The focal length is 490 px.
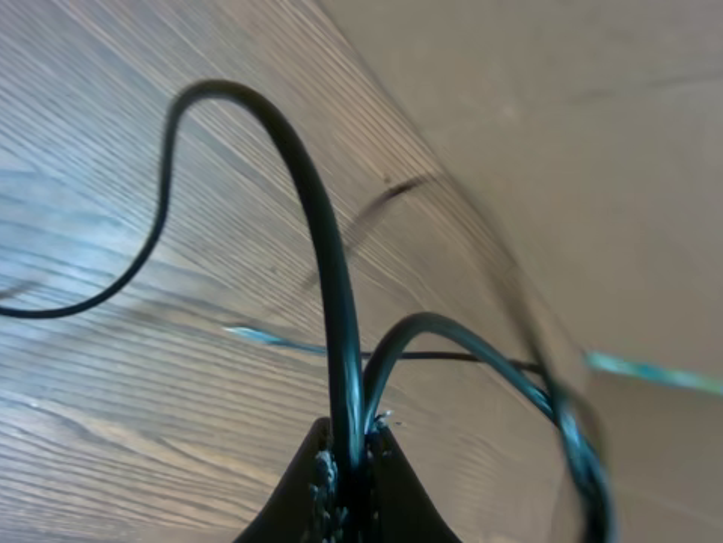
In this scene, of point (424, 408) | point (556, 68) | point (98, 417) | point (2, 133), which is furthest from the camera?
point (424, 408)

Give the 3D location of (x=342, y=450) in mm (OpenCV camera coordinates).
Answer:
(-3, 29, 80)

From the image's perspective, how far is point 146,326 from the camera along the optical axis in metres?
0.342

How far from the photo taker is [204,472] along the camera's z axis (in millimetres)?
384

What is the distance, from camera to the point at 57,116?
29.3 cm

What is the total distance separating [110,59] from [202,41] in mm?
71

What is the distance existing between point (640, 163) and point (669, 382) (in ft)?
2.222

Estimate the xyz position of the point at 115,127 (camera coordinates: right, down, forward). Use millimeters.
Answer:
(-161, -94, 317)

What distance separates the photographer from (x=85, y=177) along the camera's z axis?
307 mm

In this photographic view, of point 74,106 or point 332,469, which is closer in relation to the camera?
point 332,469

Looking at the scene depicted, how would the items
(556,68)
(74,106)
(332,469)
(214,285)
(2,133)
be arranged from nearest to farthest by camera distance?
(332,469)
(2,133)
(74,106)
(214,285)
(556,68)

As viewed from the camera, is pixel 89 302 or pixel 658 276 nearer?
pixel 89 302

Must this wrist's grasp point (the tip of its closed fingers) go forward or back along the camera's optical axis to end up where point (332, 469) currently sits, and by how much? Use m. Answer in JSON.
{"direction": "back", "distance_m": 0.022}

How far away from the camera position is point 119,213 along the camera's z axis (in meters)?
0.323

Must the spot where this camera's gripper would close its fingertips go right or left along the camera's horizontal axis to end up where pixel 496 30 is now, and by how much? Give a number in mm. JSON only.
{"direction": "right", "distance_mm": 110}

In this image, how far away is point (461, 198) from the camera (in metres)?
0.625

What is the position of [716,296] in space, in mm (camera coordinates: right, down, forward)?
(452, 32, 619)

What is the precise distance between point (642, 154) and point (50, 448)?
53.1cm

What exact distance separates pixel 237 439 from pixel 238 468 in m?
0.026

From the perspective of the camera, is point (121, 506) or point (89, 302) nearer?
point (89, 302)

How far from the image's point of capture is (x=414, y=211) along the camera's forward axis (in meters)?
0.556

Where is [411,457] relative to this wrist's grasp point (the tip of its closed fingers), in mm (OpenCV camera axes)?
(62, 190, 492)

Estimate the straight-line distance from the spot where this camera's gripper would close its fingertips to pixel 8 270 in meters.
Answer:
0.278

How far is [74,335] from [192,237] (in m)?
0.102

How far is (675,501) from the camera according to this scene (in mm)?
874

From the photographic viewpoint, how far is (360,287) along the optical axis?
0.500m

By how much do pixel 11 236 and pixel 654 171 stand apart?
1.727ft
